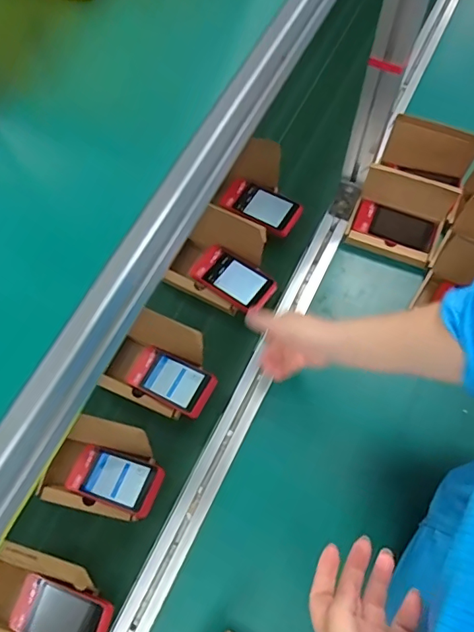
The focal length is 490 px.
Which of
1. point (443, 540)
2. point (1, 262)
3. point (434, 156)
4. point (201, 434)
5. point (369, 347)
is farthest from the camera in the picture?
point (1, 262)

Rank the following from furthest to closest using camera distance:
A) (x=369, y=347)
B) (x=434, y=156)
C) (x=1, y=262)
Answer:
1. (x=1, y=262)
2. (x=434, y=156)
3. (x=369, y=347)

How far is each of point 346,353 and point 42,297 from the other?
0.682m

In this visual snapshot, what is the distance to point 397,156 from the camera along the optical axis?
0.802 m

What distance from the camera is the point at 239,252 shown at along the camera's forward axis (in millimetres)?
742

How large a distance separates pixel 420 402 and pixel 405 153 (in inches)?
15.85

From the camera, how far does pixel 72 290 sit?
1.009 metres

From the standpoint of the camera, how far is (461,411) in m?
0.631

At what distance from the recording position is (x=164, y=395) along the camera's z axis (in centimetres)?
66.1

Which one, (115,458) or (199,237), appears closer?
(115,458)

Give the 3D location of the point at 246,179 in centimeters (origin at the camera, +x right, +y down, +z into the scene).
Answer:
(1.6, -22.5, 80.6)

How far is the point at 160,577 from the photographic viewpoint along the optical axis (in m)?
0.616

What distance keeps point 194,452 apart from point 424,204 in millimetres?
501

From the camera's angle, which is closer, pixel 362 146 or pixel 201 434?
pixel 201 434

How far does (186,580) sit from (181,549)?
0.117ft

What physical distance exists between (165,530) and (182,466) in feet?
0.272

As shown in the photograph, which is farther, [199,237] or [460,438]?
[199,237]

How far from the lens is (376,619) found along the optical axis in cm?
39.4

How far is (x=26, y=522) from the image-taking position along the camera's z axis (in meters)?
0.621

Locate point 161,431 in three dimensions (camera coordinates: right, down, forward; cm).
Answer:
(-10.6, 16.3, 68.8)

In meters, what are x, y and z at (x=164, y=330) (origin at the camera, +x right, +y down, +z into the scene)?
(-0.096, 0.019, 0.651)

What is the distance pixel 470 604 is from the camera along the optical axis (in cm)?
27.9

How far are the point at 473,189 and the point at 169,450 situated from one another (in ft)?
1.970
